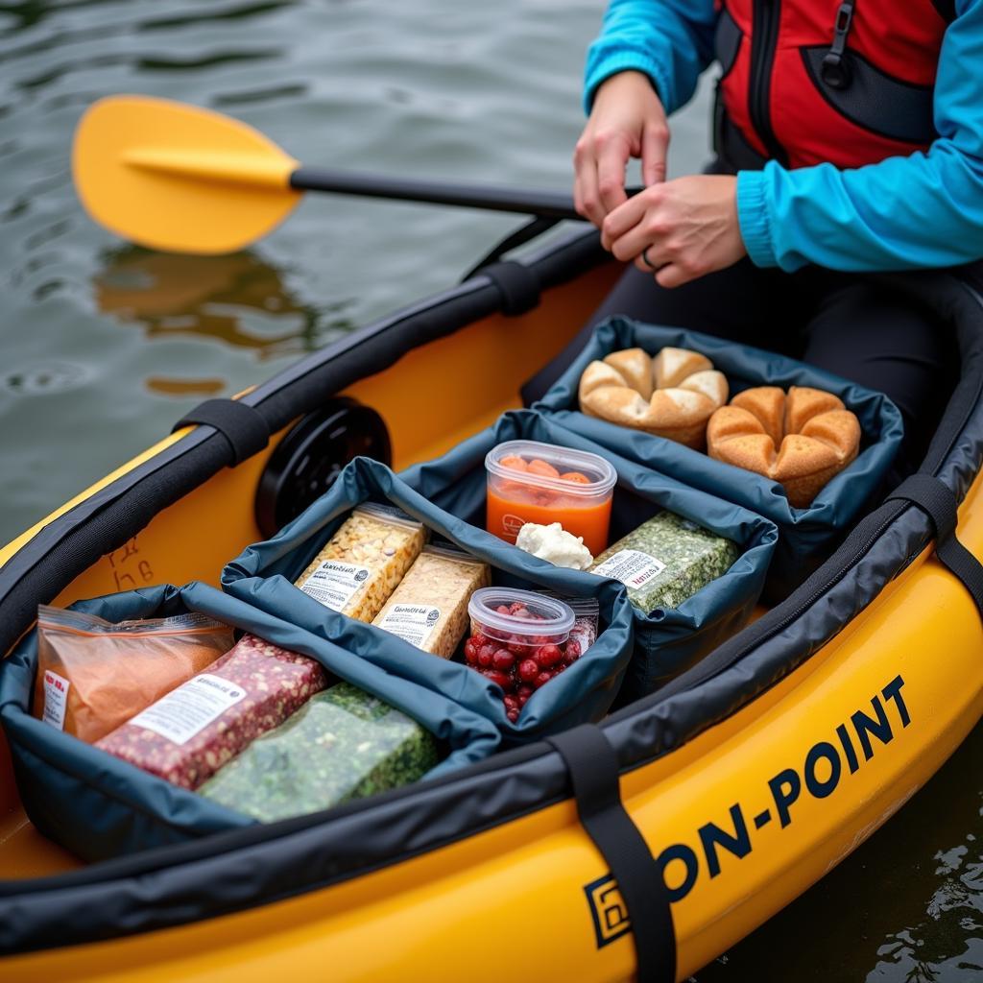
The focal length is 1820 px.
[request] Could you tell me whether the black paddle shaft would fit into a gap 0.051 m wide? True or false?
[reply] true
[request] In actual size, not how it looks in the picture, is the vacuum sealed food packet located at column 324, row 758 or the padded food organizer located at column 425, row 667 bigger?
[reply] padded food organizer
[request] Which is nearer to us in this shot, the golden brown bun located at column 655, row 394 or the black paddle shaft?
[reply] golden brown bun
